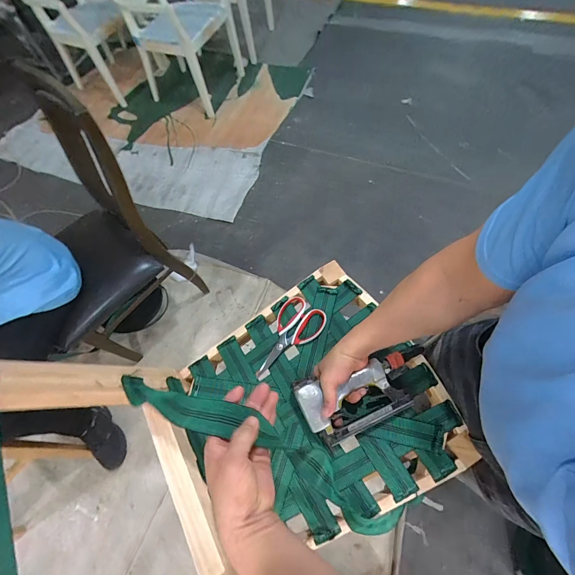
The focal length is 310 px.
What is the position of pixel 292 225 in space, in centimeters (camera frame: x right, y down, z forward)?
(2.7, -35.0, 171.9)

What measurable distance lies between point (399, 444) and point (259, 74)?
8.747 ft

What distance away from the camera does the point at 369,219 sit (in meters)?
1.704

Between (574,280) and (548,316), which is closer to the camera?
(574,280)

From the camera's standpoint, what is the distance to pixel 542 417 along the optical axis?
26.4 cm

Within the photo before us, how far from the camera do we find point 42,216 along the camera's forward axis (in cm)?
161.9

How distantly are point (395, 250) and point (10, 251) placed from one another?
5.186 feet

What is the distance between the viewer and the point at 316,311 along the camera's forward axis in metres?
0.663

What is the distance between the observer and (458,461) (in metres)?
0.529

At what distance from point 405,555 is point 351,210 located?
1.535m

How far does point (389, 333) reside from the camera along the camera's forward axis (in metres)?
0.478

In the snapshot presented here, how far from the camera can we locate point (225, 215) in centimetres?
173.7

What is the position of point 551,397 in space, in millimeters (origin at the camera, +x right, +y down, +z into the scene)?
(212, 88, 245)

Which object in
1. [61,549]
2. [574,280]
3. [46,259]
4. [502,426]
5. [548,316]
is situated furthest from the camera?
[61,549]

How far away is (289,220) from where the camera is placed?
1719mm

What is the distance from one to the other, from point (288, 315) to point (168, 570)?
42.55 inches

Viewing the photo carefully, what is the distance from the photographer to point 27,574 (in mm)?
1072

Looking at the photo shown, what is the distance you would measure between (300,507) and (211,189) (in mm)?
1695

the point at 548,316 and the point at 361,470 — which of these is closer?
the point at 548,316

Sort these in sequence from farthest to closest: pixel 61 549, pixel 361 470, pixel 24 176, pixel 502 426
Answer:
pixel 24 176
pixel 61 549
pixel 361 470
pixel 502 426

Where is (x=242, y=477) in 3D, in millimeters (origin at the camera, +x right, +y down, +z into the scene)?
(-50, 210, 336)

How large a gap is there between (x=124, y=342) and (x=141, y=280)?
0.433 meters

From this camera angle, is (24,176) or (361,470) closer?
(361,470)
